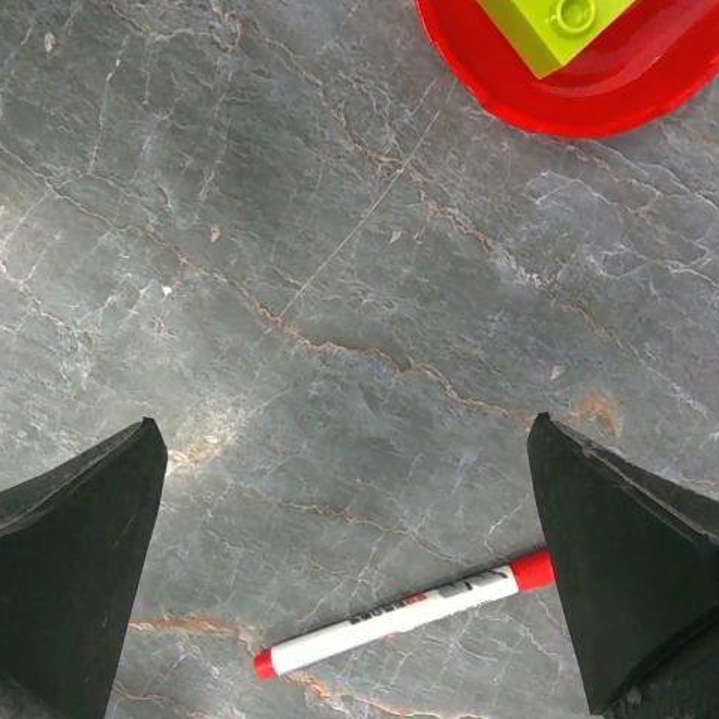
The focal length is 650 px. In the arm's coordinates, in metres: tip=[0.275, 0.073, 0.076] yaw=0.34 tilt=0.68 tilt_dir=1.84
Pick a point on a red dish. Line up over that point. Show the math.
Red dish: pixel (653, 59)
Going straight down, the gripper lands at: (336, 368)
Offset right in the image ≈ 0.087 m
Offset up in the image ≈ 0.092 m
Image right, in the arm's axes = (cos(yaw), sin(yaw)) = (cos(0.34), sin(0.34)) = (0.943, 0.333)
Image up, in the arm's axes = (-sin(yaw), cos(yaw)) = (-0.333, 0.943)
Move = offset right · image right + offset up · image up = 0.087 · (0.943, 0.333) + 0.092 · (-0.333, 0.943) = (0.051, 0.116) m
Goal = tip + move = (0.275, 0.073) + (0.051, 0.116) = (0.326, 0.189) m
Distance to move = √(0.051² + 0.116²) = 0.127 m
Lined up before moving (within 0.02 m)? 0.127 ≥ 0.02, so no
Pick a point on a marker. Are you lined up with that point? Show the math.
Marker: pixel (526, 575)
Going straight down, the gripper lands at: (336, 368)
Offset right in the image ≈ 0.068 m
Offset up in the image ≈ -0.075 m
Image right, in the arm's axes = (cos(yaw), sin(yaw)) = (cos(0.34), sin(0.34)) = (0.943, 0.333)
Image up, in the arm's axes = (-sin(yaw), cos(yaw)) = (-0.333, 0.943)
Move = offset right · image right + offset up · image up = 0.068 · (0.943, 0.333) + (-0.075) · (-0.333, 0.943) = (0.089, -0.048) m
Goal = tip + move = (0.275, 0.073) + (0.089, -0.048) = (0.364, 0.025) m
Distance to move = √(0.089² + (-0.048)²) = 0.101 m
Lined up (within 0.02 m)? 0.101 ≥ 0.02, so no
